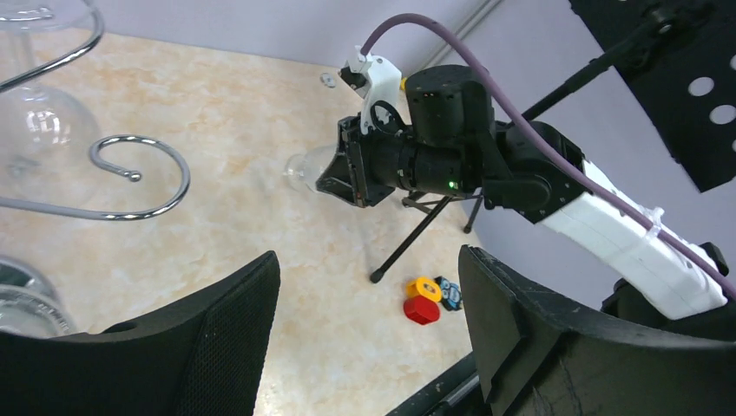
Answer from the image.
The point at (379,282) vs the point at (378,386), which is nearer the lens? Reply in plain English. The point at (378,386) is nearer.
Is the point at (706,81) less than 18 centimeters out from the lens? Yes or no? No.
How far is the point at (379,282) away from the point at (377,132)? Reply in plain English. ~36.4 centimeters
